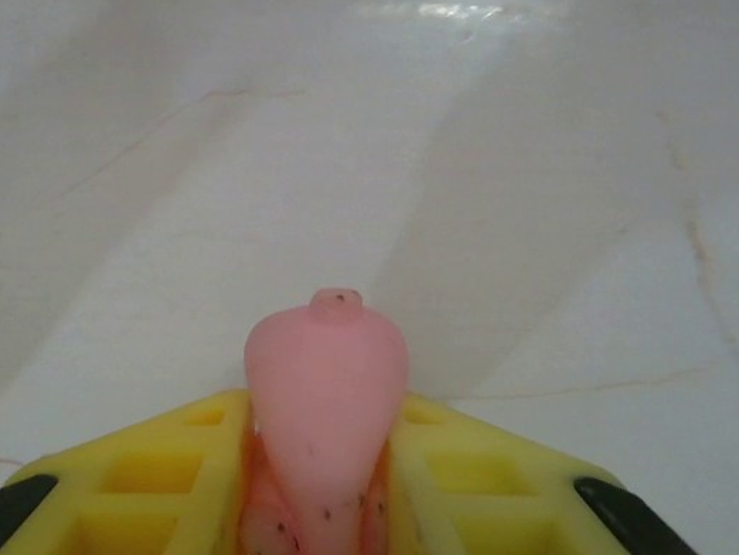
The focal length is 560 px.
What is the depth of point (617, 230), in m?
0.113
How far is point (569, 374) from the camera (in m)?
0.109
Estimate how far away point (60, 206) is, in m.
0.110
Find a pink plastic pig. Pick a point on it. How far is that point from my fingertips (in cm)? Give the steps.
Where the fingertips would meet: at (316, 419), depth ≈ 9.4 cm
Pink plastic pig: at (326, 361), depth ≈ 7.9 cm
Forward = object depth − fingertip depth = 7.9 − 9.4 = -1.5 cm
Right of the fingertips ≈ 0.1 cm
Down from the fingertips ≈ -1.4 cm
Distance = √(forward² + right² + down²) = √((-1.5)² + 0.1² + (-1.4)²) = 2.1 cm
